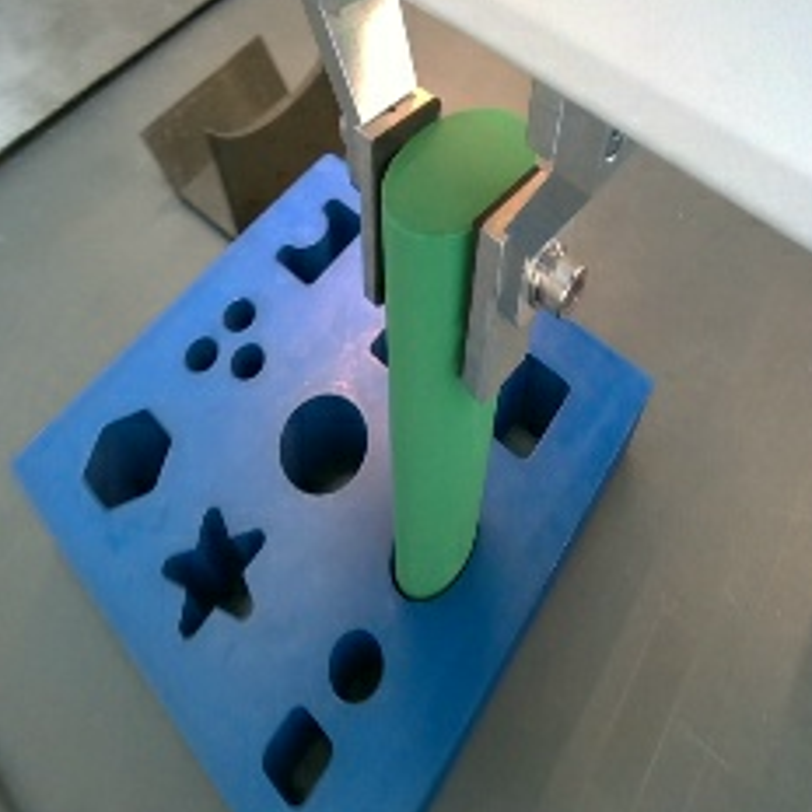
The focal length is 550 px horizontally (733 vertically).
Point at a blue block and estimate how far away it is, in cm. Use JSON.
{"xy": [222, 495], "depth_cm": 25.6}
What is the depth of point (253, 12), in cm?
53.3
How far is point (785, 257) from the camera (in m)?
0.37
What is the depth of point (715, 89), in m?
0.07
